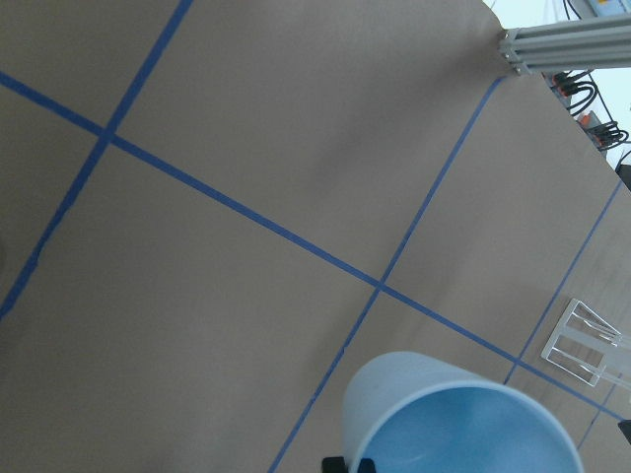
Query: How far does the camera sit from point (x=183, y=403)? Reply in plain English.
Result: From the lens, point (x=183, y=403) is about 55.5 centimetres away.
Query: How far does the camera sit from point (x=308, y=229)? Reply in plain English.
Result: From the lens, point (x=308, y=229) is about 57.4 centimetres away.
Query: How far does the camera sit from point (x=76, y=424)? Reply in plain English.
Result: From the lens, point (x=76, y=424) is about 50.0 centimetres away.
Query: How far does the camera sit from point (x=441, y=179)? Reply in plain English.
Result: From the lens, point (x=441, y=179) is about 65.6 centimetres away.
Query: How far does the camera sit from point (x=350, y=247)? Reply in plain English.
Result: From the lens, point (x=350, y=247) is about 61.2 centimetres away.
Query: How far does the camera sit from point (x=317, y=33)? Reply in plain English.
Result: From the lens, point (x=317, y=33) is about 51.4 centimetres away.
Query: From where this photo was taken, how far away is point (x=190, y=146)? Reply in plain English.
Result: By my estimate, point (x=190, y=146) is 48.2 centimetres from the camera.
Query: How long would a straight line from point (x=441, y=179) to point (x=308, y=229) be? Reply in plain English.
Result: The distance separating point (x=441, y=179) and point (x=308, y=229) is roughly 21.8 centimetres.
